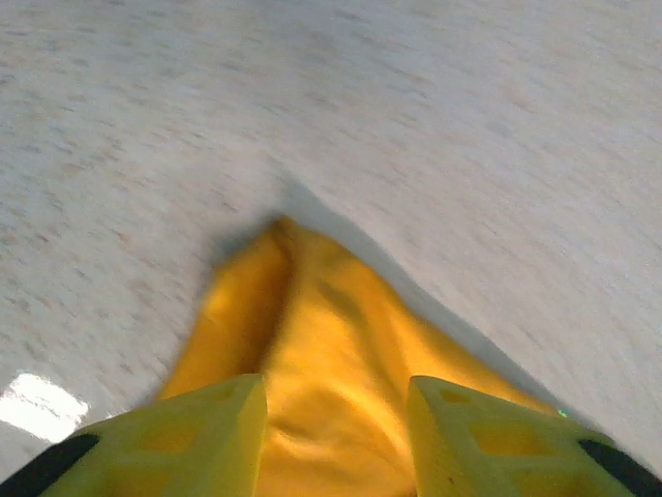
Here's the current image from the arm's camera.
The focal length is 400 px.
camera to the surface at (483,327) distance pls 22.7 cm
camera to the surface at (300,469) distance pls 19.1 cm
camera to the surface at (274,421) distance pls 17.4 cm
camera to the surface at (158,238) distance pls 17.0 cm
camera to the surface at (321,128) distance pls 18.4 cm
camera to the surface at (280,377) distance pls 16.7 cm
